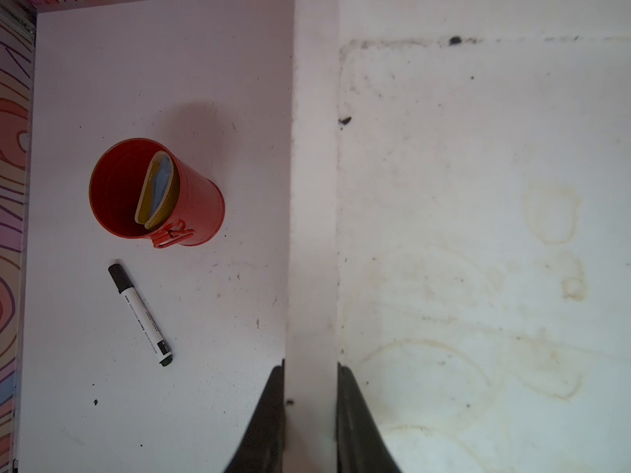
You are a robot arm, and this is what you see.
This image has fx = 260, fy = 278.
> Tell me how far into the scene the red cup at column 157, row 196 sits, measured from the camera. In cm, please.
Its depth is about 25.9 cm.
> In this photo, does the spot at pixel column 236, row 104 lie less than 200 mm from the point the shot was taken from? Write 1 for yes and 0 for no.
0
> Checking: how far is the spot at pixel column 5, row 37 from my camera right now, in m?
It's 0.395 m away.
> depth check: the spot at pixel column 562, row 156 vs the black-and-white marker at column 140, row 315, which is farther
I think the black-and-white marker at column 140, row 315.
